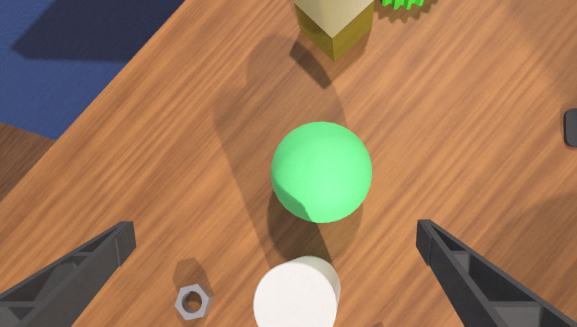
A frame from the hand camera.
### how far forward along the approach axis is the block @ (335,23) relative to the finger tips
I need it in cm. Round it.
approximately 11 centimeters

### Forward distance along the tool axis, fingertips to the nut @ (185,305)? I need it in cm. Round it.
approximately 8 centimeters

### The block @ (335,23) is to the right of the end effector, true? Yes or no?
yes

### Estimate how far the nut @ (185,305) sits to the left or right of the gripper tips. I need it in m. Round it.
0.06 meters to the left

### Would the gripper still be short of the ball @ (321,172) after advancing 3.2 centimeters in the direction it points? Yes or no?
yes

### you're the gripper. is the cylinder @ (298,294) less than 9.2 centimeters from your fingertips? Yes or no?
yes

